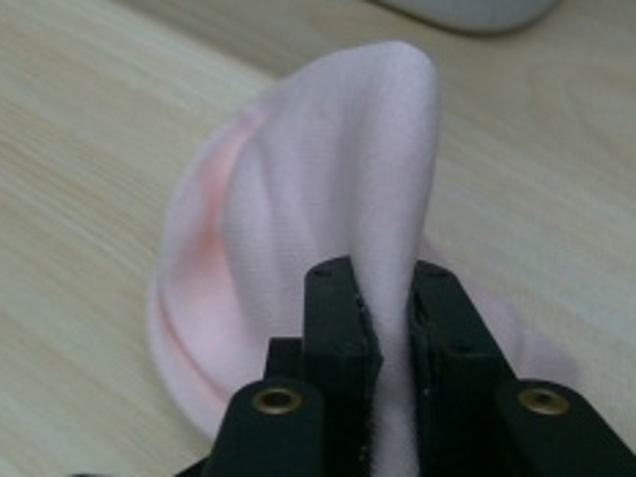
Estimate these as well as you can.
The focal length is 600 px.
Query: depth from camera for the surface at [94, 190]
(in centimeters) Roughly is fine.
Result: I'd estimate 18 cm.
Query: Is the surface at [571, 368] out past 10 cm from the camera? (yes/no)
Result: Yes
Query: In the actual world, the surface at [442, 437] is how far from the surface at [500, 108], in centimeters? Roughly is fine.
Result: About 13 cm apart.
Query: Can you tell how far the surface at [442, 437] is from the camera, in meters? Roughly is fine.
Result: 0.08 m from the camera.
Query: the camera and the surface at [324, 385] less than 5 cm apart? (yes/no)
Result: No
